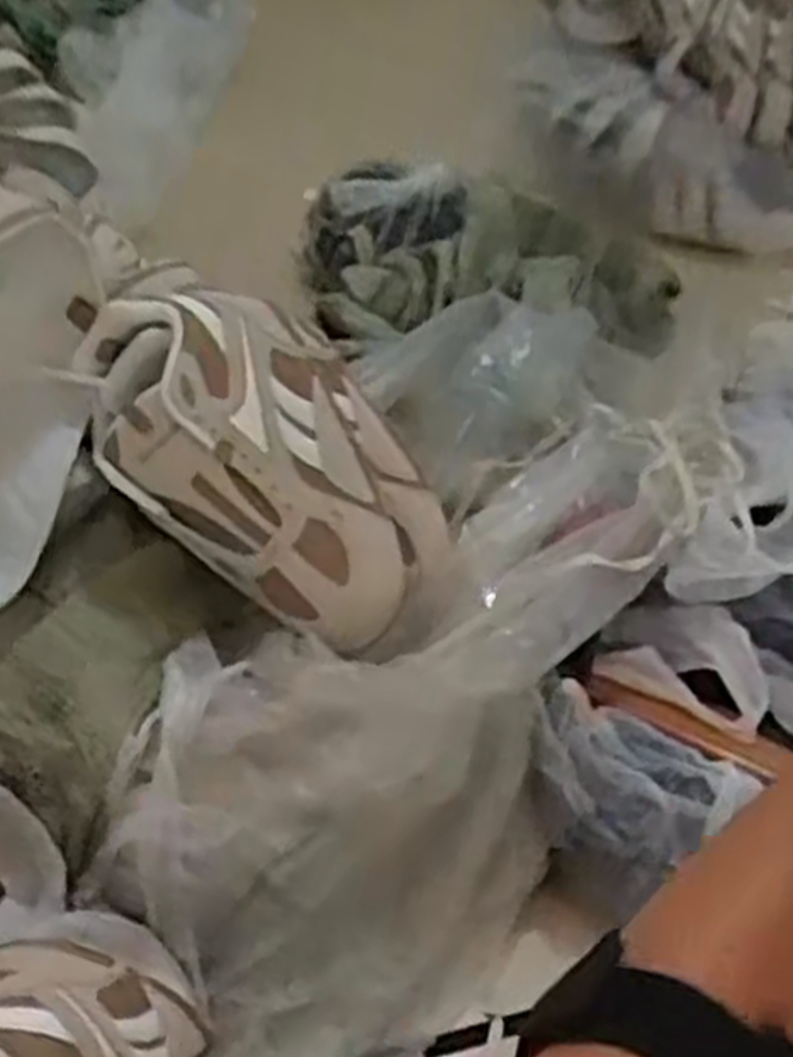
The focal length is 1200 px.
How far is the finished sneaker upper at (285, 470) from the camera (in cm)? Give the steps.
Opposite edges: (99, 310), (434, 583)
Actual size: about 30.1 cm
Size in pixels = sqrt((434 - 99)^2 + (583 - 310)^2) = 432 px
Depth = focal length * actual size / size in pixels = 1200 * 30.1 / 432 = 83.6 cm
